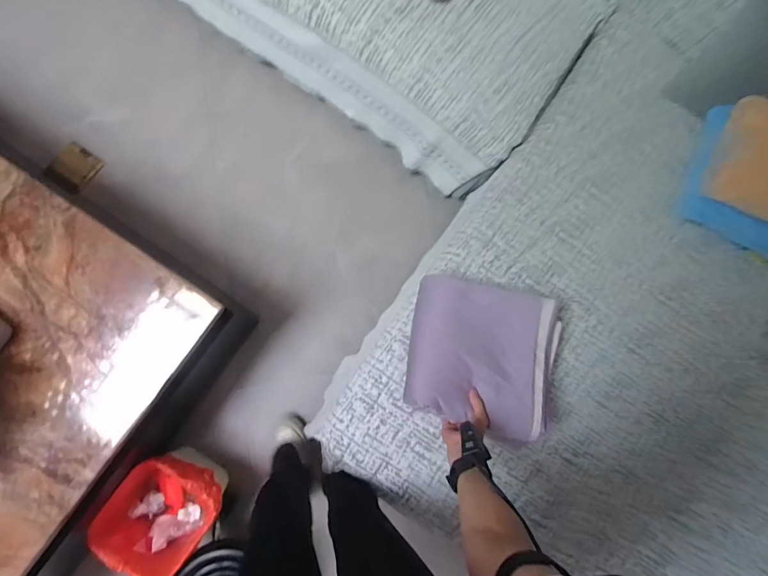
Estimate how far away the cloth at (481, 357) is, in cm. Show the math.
Edges: (520, 290), (495, 436)
Real size ≈ 28.4 cm
Size in the image = √((520 − 495)² + (436 − 290)²) = 148 px
Focal length ≈ 390 px
Depth = focal length × real size / size in the image = 390 × 28.4 / 148 = 74.8 cm
